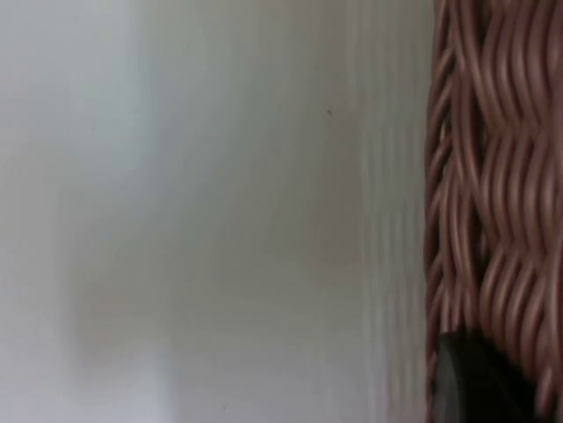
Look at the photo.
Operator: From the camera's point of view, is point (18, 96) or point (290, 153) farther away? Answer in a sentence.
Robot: Of the two, point (290, 153) and point (18, 96), the farther is point (290, 153).
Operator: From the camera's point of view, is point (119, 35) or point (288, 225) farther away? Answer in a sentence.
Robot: Of the two, point (288, 225) and point (119, 35), the farther is point (288, 225).
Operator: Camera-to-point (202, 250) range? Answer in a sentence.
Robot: Point (202, 250) lies at roughly 14.0 centimetres from the camera.
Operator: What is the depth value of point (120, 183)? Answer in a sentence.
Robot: The camera sees point (120, 183) at a depth of 12.8 centimetres.
